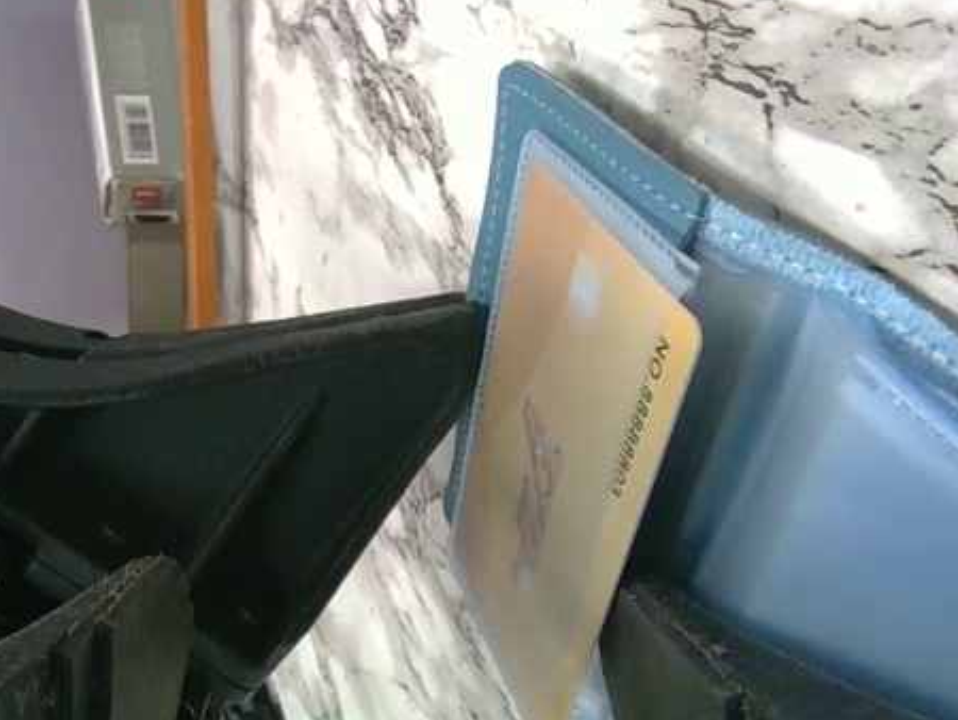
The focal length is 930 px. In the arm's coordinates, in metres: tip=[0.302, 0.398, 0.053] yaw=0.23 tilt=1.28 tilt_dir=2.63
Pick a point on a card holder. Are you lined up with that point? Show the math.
Card holder: at (907, 518)
Where the gripper would land, going straight down: (524, 559)
Offset right in the picture: about 0.069 m
Offset up in the picture: about 0.022 m
Picture right, in the arm's axes = (cos(yaw), sin(yaw)) = (cos(0.23), sin(0.23)) = (0.974, 0.228)
Picture up, in the arm's axes = (-sin(yaw), cos(yaw)) = (-0.228, 0.974)
Move = offset right * picture right + offset up * picture up = 0.069 * (0.974, 0.228) + 0.022 * (-0.228, 0.974) = (0.062, 0.037) m
New position = tip + move = (0.302, 0.398) + (0.062, 0.037) = (0.364, 0.435) m
Distance to move = sqrt(0.062^2 + 0.037^2) = 0.072 m
Lined up (within 0.02 m)? 0.072 >= 0.02, so no
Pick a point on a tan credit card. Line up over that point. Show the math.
Tan credit card: at (592, 337)
Where the gripper would land, going straight down: (524, 559)
Offset right in the picture: about 0.023 m
Offset up in the picture: about 0.039 m
Picture right, in the arm's axes = (cos(yaw), sin(yaw)) = (cos(0.23), sin(0.23)) = (0.974, 0.228)
Picture up, in the arm's axes = (-sin(yaw), cos(yaw)) = (-0.228, 0.974)
Move = offset right * picture right + offset up * picture up = 0.023 * (0.974, 0.228) + 0.039 * (-0.228, 0.974) = (0.014, 0.043) m
New position = tip + move = (0.302, 0.398) + (0.014, 0.043) = (0.316, 0.441) m
Distance to move = sqrt(0.014^2 + 0.043^2) = 0.045 m
Lined up already (within 0.02 m)? 0.045 >= 0.02, so no
